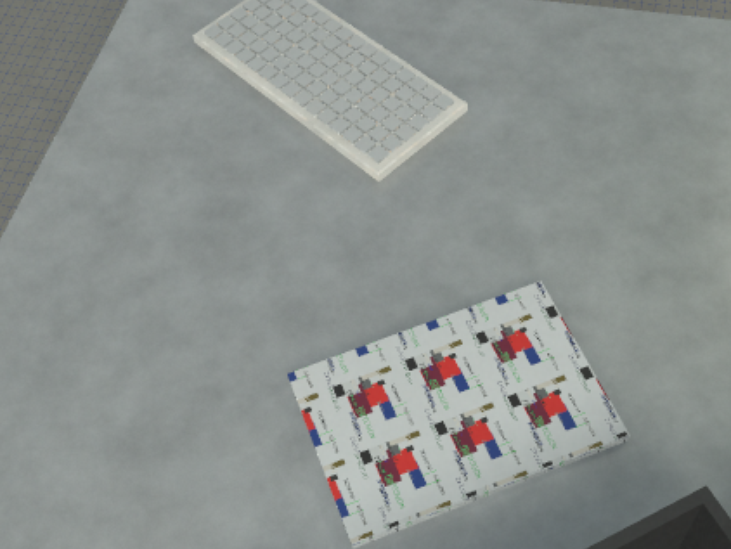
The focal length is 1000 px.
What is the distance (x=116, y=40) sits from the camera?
1.167 meters

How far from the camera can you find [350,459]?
0.837m

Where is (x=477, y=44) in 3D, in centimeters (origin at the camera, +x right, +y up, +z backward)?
(12.3, 25.3, -111.4)

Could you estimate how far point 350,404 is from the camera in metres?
0.866

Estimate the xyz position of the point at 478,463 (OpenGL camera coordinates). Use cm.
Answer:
(9.4, -15.7, -82.5)

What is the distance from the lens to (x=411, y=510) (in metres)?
0.807

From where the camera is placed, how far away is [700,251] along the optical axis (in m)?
0.935

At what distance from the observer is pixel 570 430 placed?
83.4 centimetres

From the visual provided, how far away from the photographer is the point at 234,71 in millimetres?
1117

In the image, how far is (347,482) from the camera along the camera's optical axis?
2.708 ft

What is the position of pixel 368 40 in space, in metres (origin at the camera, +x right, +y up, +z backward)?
(0.003, 0.256, -1.112)

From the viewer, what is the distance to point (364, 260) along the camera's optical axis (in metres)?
0.963
